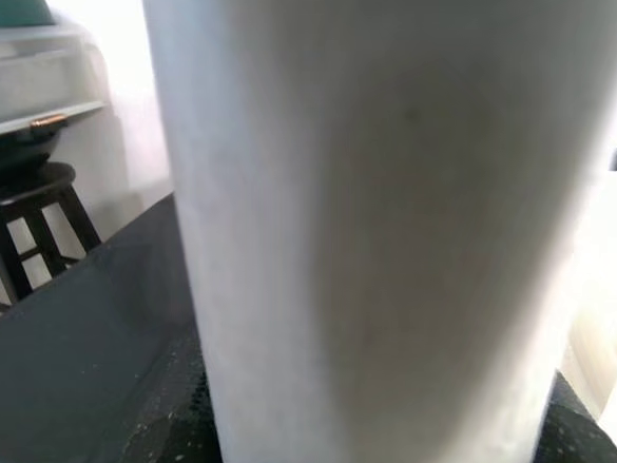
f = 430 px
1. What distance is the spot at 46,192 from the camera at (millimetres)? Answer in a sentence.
The camera sees the spot at 46,192 at a depth of 809 mm.
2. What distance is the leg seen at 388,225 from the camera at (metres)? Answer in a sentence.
Measured from the camera, the leg seen at 388,225 is 0.049 m away.
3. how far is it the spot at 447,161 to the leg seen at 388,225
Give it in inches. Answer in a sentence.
Taking depth into account, the spot at 447,161 and the leg seen at 388,225 are 0.4 in apart.
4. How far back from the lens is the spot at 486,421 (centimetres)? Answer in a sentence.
In this image, the depth of the spot at 486,421 is roughly 6.1 cm.
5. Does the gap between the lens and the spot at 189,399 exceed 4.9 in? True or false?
False
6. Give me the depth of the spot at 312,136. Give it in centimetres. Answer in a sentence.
In camera coordinates, the spot at 312,136 has a depth of 4.7 cm.
